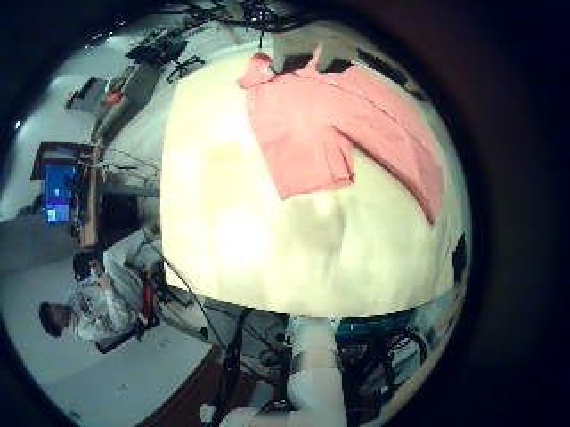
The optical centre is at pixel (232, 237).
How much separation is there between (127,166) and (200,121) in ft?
4.458

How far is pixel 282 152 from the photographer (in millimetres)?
220

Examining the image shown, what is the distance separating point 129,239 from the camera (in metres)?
0.795

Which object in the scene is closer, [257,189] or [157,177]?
[257,189]

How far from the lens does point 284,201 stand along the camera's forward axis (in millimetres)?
234

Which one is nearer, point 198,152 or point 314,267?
point 314,267

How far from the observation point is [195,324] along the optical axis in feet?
4.635

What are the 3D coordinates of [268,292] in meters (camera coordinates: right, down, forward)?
(0.075, 0.120, 0.267)

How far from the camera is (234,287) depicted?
0.296 m

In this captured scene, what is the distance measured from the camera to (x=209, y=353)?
3.890 ft

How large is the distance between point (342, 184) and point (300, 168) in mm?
84

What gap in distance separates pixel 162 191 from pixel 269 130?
0.320 meters

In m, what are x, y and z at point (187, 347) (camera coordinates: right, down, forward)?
(-0.529, 1.309, 1.225)

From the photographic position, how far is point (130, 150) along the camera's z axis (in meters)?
1.608

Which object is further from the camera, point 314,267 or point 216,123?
point 216,123

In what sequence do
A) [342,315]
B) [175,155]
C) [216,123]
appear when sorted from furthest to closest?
1. [175,155]
2. [216,123]
3. [342,315]

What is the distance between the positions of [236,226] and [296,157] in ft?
0.600

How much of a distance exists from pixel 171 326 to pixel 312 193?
2.120 metres

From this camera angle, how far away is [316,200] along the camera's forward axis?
21.2 cm

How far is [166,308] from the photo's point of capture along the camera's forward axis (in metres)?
1.578

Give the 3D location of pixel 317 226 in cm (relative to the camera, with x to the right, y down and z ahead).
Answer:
(15.4, -1.8, 21.7)

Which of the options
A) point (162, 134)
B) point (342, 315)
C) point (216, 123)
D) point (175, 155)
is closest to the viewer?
point (342, 315)

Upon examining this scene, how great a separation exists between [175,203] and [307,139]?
34.2 cm
